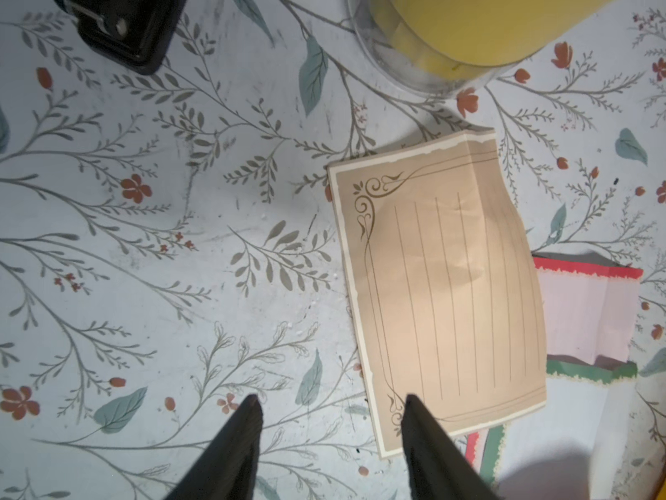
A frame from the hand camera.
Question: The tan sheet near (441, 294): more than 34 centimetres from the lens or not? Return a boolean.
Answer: False

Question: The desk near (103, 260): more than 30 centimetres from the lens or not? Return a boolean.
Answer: False

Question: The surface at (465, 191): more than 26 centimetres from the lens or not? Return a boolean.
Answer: False

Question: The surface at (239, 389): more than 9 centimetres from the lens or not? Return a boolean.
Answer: True

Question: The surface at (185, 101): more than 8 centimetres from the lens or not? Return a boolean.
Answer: True

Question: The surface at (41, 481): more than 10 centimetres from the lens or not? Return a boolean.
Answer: True

